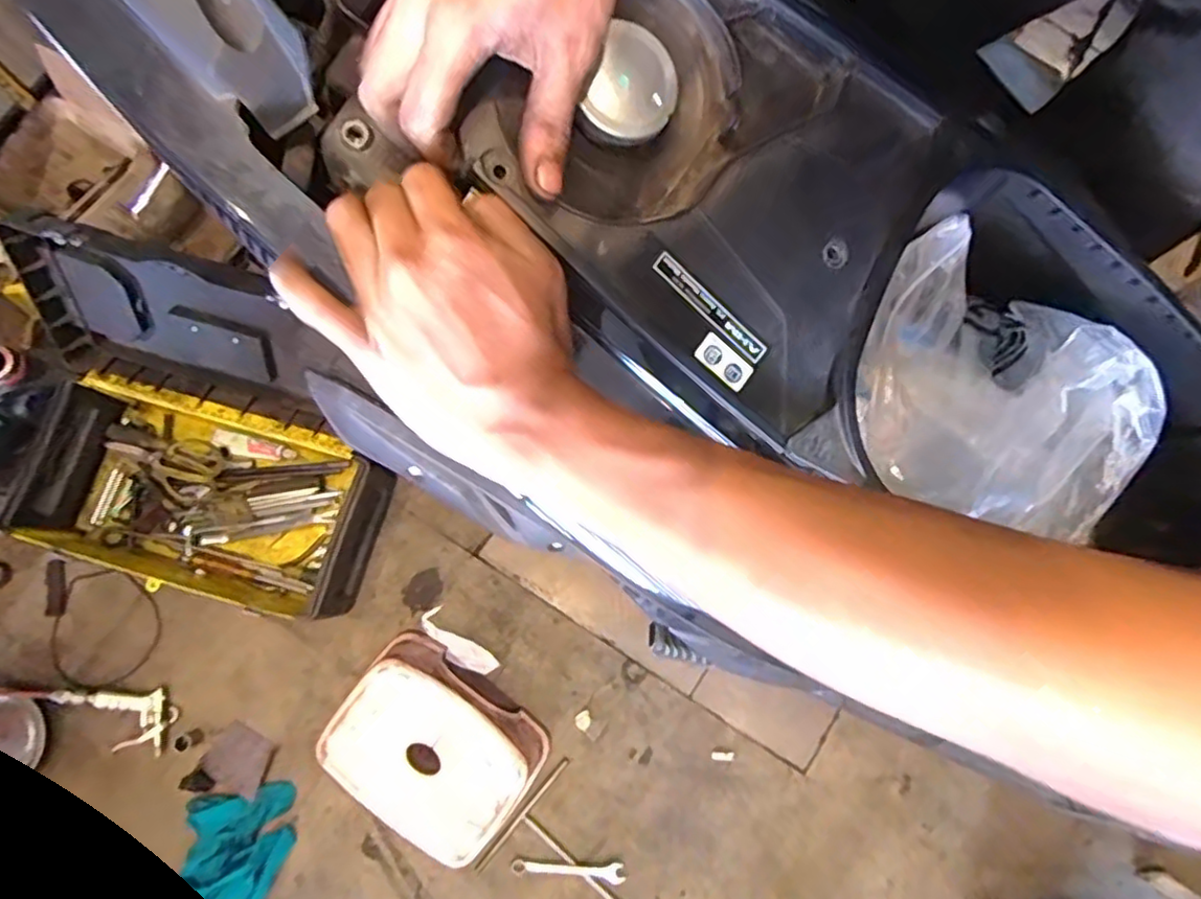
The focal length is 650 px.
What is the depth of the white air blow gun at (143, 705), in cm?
99.3
